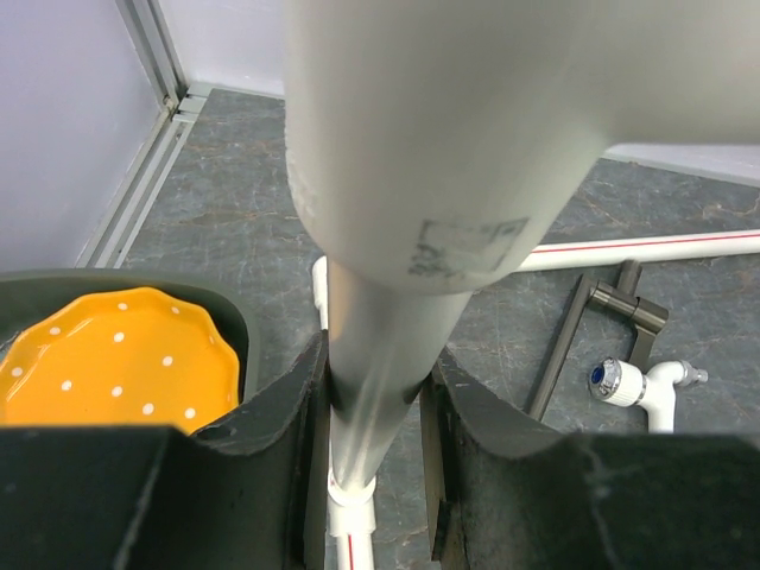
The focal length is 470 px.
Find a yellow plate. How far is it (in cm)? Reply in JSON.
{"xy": [119, 356], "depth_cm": 36.4}
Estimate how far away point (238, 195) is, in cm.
48.8
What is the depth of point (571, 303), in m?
0.441
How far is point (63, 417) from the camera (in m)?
0.344
